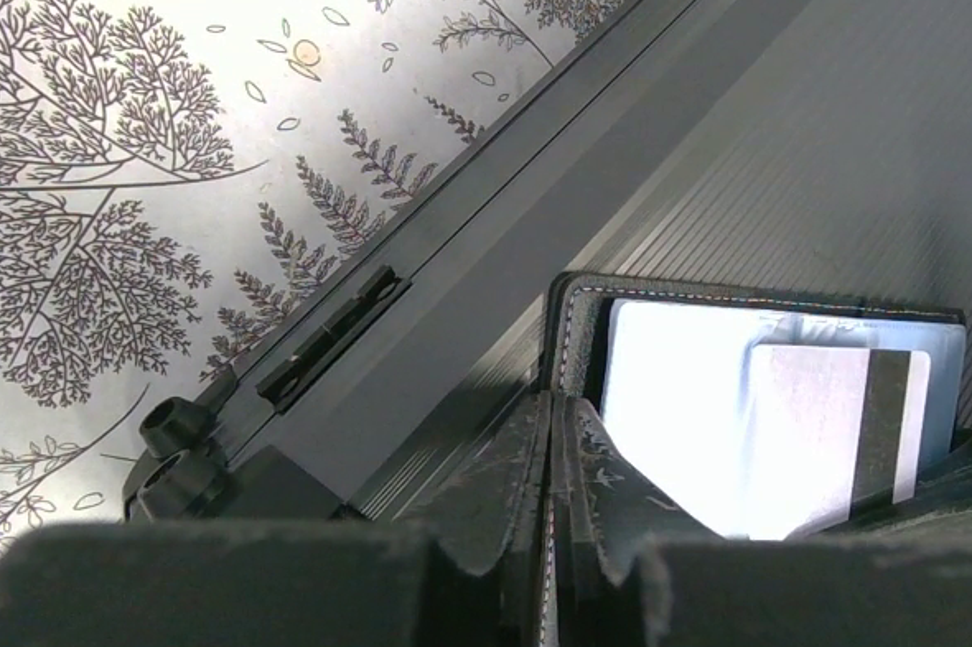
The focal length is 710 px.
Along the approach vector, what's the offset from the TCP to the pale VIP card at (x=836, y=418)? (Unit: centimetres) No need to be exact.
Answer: Something like 2cm.
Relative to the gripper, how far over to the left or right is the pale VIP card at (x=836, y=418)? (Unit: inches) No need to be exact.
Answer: My estimate is 3in to the right.
